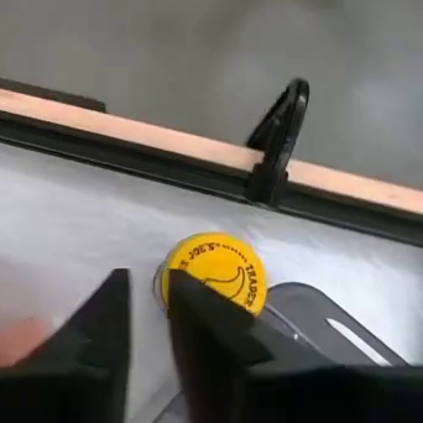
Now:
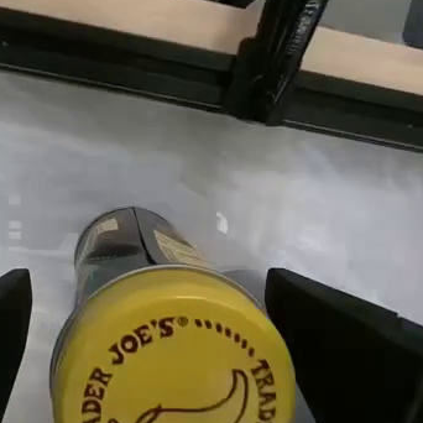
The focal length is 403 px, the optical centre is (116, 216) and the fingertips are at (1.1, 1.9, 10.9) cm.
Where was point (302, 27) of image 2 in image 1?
[282, 156]
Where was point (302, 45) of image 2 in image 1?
[283, 164]
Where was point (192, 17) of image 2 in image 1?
[228, 153]
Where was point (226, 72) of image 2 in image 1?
[247, 180]
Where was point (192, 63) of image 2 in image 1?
[228, 174]
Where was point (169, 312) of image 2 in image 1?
[212, 240]
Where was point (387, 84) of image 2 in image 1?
[344, 193]
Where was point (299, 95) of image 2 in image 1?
[290, 194]
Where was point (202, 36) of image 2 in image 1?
[233, 162]
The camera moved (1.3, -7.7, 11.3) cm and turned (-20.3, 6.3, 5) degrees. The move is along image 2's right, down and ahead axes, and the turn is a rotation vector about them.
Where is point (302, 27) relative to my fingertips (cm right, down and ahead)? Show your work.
In image 1: (282, 156)
Lens distortion: small
Without the rotation = (282, 156) rotated by (20.3, -6.3, -5) degrees = (237, -14)
Disparity in x = 237 - 302 = -65 px
Pixels from centre = 237 - 116 = 121 px
Depth = (focal length * move right - pixels from centre * move ahead) / disparity = (403 * 1.3 - 121 * 11.3) / (-65) = (523.9 - 1367.3) / (-65) = -843.4 / (-65) = 13.0 cm
Right of the camera = (x - centre x) * depth / focal length = (302 - 116) * 13.0 / 403 = 6.0 cm
Down from the camera = (y - centre y) * depth / focal length = (27 - 216) * 13.0 / 403 = -6.1 cm
Offset = (right, down, depth) - fingertips = (6.0, -6.1, 13.0) - (1.1, 1.9, 10.9) = (4.9, -8.0, 2.1) cm
Between the fingers? no
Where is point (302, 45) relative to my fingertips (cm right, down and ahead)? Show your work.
In image 1: (283, 164)
Lens distortion: small
Without the rotation = (283, 164) rotated by (20.3, -6.3, -5) degrees = (238, -4)
Disparity in x = 238 - 302 = -64 px
Pixels from centre = 238 - 116 = 122 px
Depth = (focal length * move right - pixels from centre * move ahead) / disparity = (403 * 1.3 - 122 * 11.3) / (-64) = (523.9 - 1378.6) / (-64) = -854.7 / (-64) = 13.4 cm
Right of the camera = (x - centre x) * depth / focal length = (302 - 116) * 13.4 / 403 = 6.2 cm
Down from the camera = (y - centre y) * depth / focal length = (45 - 216) * 13.4 / 403 = -5.7 cm
Offset = (right, down, depth) - fingertips = (6.2, -5.7, 13.4) - (1.1, 1.9, 10.9) = (5.1, -7.6, 2.5) cm
Between the fingers? no
